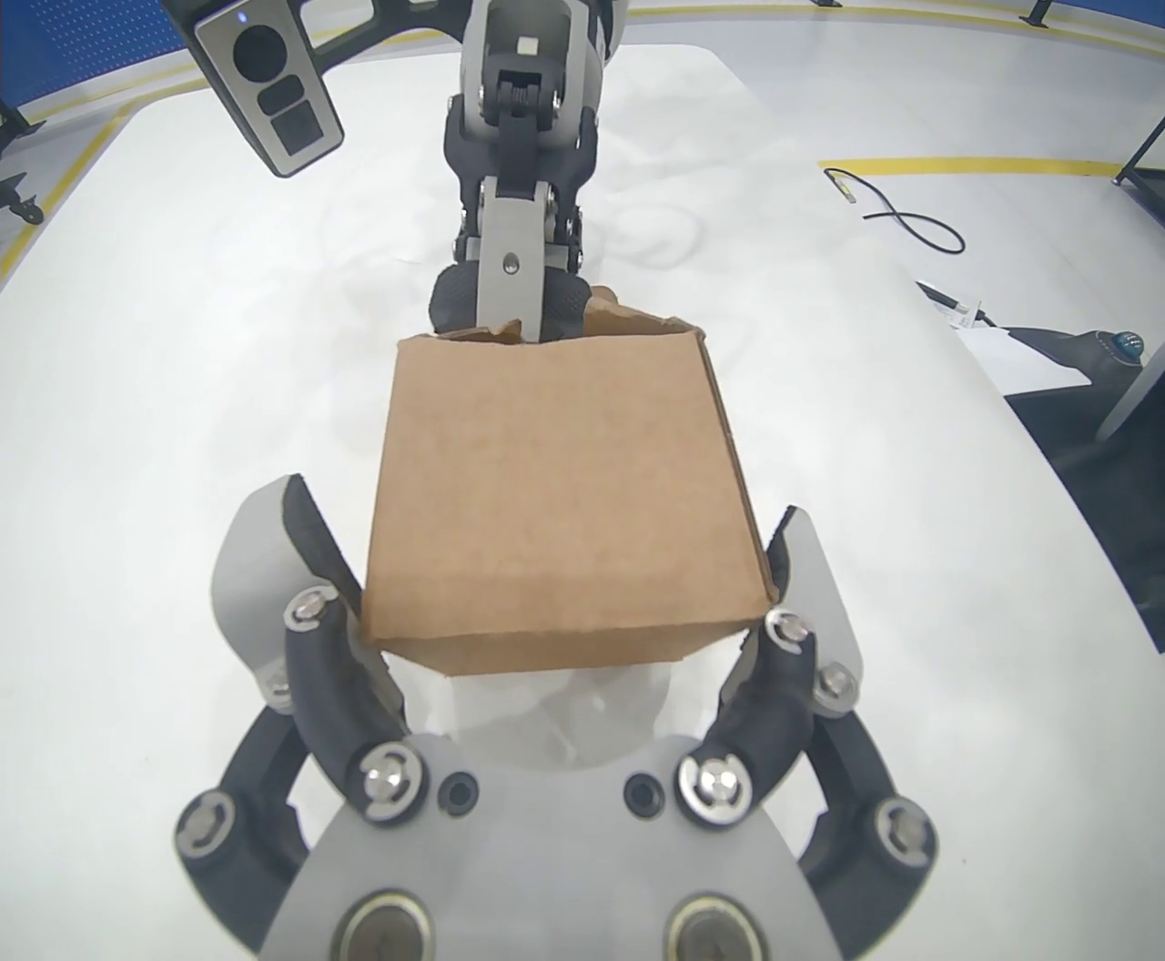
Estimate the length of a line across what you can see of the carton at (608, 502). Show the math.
Real span ≈ 8.2 cm
Edges: (375, 508), (748, 499)
Span in pixels = √((748 − 375)² + (508 − 499)²) = 373 px
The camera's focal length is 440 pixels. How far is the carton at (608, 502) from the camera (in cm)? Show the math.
Depth = focal length × real span / span in pixels = 440 × 8.2 / 373 = 9.7 cm
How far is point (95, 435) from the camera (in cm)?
20.2
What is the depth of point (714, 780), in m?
0.06
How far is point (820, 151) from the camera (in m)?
1.39
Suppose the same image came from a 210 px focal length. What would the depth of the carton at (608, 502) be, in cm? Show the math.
Depth = focal length × real span / span in pixels = 210 × 8.2 / 373 = 4.6 cm
